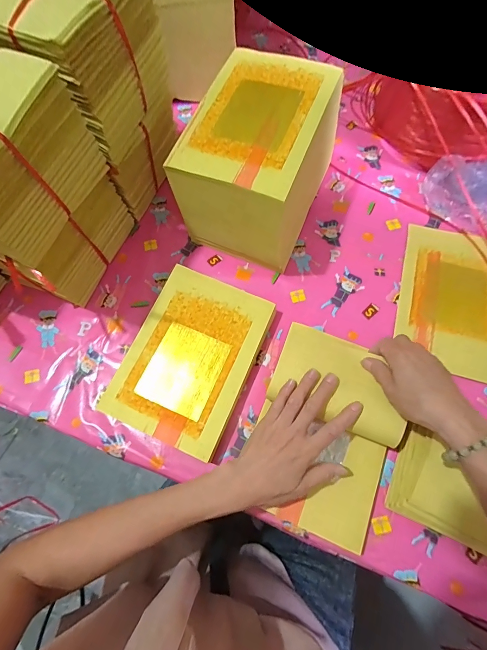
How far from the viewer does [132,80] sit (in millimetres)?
398

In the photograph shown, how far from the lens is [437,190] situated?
543 millimetres

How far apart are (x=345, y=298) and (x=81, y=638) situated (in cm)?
46.5

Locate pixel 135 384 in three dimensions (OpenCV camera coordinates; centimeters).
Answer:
(-14.2, 7.9, 43.6)

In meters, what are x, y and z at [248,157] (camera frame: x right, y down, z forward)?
(0.006, -0.199, 0.395)

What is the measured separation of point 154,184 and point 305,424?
0.444 meters

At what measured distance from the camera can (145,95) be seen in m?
0.434

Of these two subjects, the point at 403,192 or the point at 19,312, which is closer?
the point at 19,312

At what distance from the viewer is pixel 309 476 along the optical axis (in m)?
0.377

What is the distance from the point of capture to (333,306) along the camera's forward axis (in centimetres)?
49.8

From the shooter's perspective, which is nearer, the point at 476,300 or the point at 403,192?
the point at 476,300

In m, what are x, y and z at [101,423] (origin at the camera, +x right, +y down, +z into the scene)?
(-0.190, 0.132, 0.445)

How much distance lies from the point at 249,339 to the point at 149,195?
300 millimetres

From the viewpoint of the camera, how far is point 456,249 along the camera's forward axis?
0.520 m

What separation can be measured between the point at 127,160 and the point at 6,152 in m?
0.182

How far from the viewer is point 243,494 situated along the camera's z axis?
35.4 cm

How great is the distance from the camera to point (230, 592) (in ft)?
1.290

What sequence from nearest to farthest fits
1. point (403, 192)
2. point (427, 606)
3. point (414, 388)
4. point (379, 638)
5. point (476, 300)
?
point (414, 388) → point (476, 300) → point (403, 192) → point (427, 606) → point (379, 638)

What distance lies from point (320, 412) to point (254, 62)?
0.471 meters

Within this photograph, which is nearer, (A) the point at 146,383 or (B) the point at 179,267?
(A) the point at 146,383

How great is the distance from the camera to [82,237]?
0.440m

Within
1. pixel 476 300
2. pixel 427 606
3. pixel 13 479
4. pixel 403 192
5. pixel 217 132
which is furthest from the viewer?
pixel 13 479

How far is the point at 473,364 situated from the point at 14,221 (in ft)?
1.911
